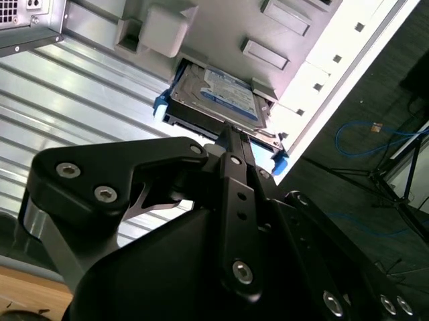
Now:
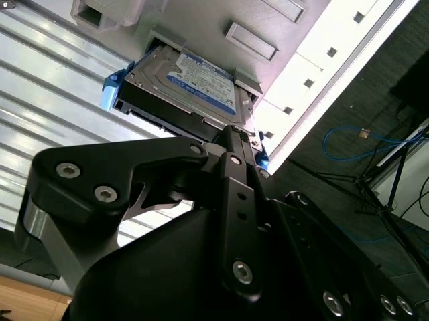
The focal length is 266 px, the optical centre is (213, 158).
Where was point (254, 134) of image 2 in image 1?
[274, 136]
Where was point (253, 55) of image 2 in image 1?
[267, 66]
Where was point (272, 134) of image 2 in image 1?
[287, 135]
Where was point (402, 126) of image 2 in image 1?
[414, 118]
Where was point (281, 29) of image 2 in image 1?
[291, 42]
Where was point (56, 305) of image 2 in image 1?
hidden
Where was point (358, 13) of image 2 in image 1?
[358, 23]
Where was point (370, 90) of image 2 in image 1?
[379, 85]
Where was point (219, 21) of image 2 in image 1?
[237, 39]
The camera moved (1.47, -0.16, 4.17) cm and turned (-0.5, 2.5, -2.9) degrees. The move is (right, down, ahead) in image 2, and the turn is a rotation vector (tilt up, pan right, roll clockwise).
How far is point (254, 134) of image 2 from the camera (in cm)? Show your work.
In image 1: (274, 136)
Lens distortion: small
Without the rotation = (274, 136) rotated by (0.5, -2.5, 2.9) degrees = (263, 137)
Shift in x = 263 - 254 = 9 px, too small to triangulate
Depth by eye: about 19.3 cm
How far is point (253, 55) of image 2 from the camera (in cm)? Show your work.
In image 1: (267, 66)
Lens distortion: small
Without the rotation = (267, 66) rotated by (0.5, -2.5, 2.9) degrees = (260, 67)
Shift in y = 67 - 55 = 12 px
Pixels from centre = 67 - 158 = -91 px
Depth = (focal length * move down - pixels from centre * move ahead) / shift = (266 * (-0.16) - (-91) * 4.17) / 12 = (-42.56 - (-379.47)) / 12 = 336.91 / 12 = 28.1 cm
